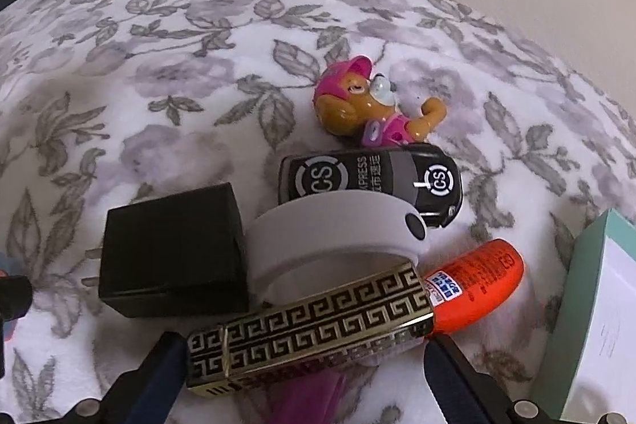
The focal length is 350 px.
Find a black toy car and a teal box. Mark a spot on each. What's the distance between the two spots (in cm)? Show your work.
Black toy car: at (371, 181), depth ≈ 11.8 cm
Teal box: at (576, 289), depth ≈ 12.2 cm
Gap across the image ≈ 10.8 cm
Depth gap = 12.2 - 11.8 = 0.4 cm
Total distance = sqrt(gap across the image^2 + depth gap^2) = sqrt(10.8^2 + 0.4^2) = 10.8 cm
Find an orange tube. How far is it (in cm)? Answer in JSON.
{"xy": [479, 283], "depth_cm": 11.8}
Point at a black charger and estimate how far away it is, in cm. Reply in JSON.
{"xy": [174, 261], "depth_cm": 11.0}
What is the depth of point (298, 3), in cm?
26.0
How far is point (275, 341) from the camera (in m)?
0.106
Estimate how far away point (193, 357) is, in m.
0.110
